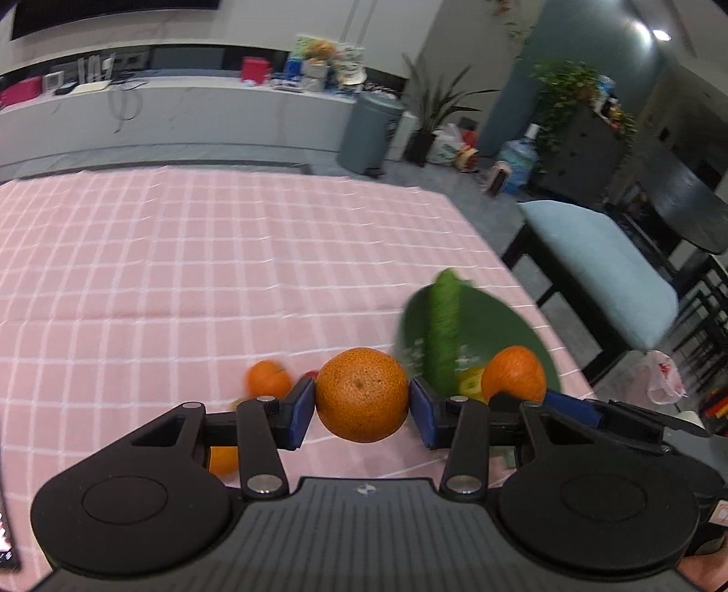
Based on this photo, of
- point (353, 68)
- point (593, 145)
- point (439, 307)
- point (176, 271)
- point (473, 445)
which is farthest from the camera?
point (593, 145)

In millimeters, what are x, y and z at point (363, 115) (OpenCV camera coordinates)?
(-15, -900, 1450)

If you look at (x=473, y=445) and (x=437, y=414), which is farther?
(x=437, y=414)

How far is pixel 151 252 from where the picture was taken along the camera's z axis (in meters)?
0.357

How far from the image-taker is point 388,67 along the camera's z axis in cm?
166.6

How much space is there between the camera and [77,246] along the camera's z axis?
1.042 feet

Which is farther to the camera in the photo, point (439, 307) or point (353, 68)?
point (353, 68)

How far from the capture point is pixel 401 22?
4.742 feet

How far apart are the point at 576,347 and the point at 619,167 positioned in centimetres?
260.2

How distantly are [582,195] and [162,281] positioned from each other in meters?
3.469

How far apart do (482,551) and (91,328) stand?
37.3 cm

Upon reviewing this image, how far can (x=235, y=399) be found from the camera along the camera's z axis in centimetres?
28.1

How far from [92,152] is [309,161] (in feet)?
3.761

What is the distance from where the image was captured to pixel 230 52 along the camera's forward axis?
131.4cm

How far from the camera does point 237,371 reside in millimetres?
300

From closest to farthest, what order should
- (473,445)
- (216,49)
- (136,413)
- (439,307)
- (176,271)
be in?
(473,445) → (136,413) → (439,307) → (176,271) → (216,49)

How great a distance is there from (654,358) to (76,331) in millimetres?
1652

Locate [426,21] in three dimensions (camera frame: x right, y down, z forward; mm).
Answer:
(353, -1670, 1467)

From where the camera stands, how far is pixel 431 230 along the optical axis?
604 millimetres

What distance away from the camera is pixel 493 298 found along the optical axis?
14.77 inches

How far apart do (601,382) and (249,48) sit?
2.329 meters

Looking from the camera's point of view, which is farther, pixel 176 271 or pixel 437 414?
pixel 176 271

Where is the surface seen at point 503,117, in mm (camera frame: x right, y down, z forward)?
(1054, -1436, 2173)
